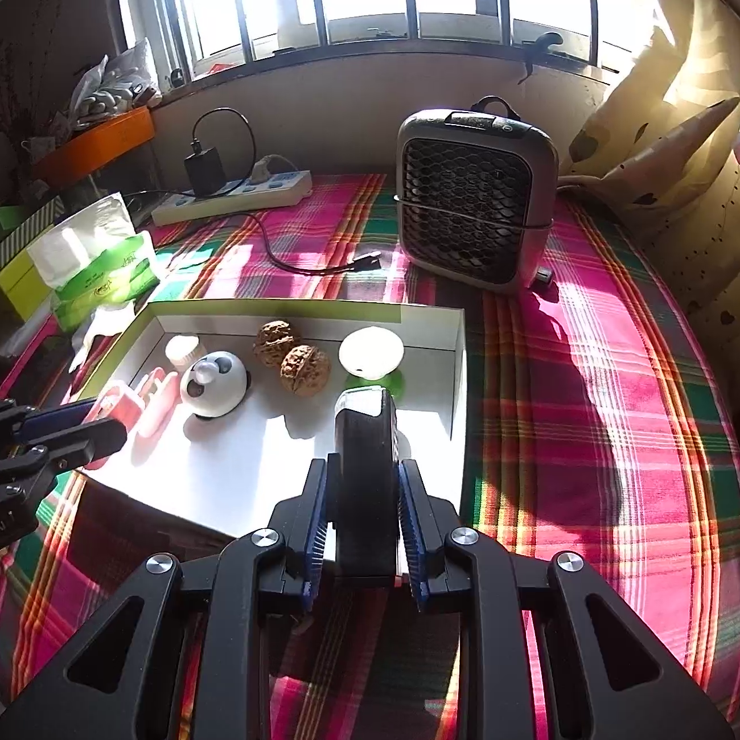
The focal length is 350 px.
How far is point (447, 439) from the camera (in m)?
0.18
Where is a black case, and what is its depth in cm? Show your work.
Location: (365, 432)
Edge pixels: (338, 486), (398, 486)
Size in pixels = 398 − 338 = 60 px
Physical size ≈ 1.8 cm
Depth = focal length × physical size ÷ size in pixels = 350 × 1.8 ÷ 60 = 10.5 cm
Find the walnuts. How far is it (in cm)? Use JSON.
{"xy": [304, 370], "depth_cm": 19.6}
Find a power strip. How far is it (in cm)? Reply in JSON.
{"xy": [237, 196], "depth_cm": 40.3}
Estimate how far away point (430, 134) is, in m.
0.19
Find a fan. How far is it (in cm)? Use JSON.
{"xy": [476, 199], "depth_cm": 20.2}
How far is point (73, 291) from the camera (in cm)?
28.0
